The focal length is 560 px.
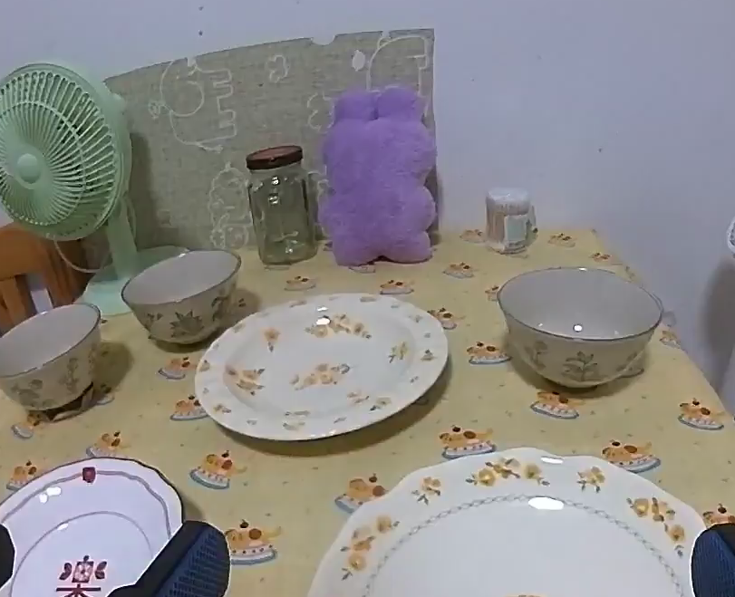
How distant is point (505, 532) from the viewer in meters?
0.291

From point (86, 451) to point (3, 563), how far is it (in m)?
0.325

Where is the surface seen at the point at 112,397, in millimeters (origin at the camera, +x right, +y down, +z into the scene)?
(-245, 85, 488)

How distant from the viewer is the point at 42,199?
550mm

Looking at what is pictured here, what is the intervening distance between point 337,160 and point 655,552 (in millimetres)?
552

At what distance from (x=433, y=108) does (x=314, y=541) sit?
569 mm

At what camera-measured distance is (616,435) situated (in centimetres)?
36.4

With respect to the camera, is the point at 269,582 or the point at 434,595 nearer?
the point at 434,595

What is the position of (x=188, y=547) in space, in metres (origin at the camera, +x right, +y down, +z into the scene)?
(-0.034, 0.044, 0.092)

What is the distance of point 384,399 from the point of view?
38.4 cm

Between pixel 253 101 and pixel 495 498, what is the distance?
610mm

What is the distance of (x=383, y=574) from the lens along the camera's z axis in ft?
0.888

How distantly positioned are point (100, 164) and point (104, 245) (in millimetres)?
307

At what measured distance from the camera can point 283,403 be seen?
438 millimetres

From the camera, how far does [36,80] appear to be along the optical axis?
0.496 meters

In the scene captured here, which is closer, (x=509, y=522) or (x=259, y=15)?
(x=509, y=522)

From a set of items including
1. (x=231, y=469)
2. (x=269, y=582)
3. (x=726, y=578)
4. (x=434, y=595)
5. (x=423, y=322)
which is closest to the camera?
(x=726, y=578)

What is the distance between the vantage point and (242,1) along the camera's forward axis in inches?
25.80

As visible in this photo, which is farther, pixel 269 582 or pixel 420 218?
pixel 420 218

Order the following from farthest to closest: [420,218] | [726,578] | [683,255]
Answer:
[683,255] → [420,218] → [726,578]

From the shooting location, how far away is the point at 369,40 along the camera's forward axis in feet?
2.210

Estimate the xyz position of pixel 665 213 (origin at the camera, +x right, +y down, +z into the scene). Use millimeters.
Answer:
(432, -137, 734)

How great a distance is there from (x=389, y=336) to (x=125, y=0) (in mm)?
609
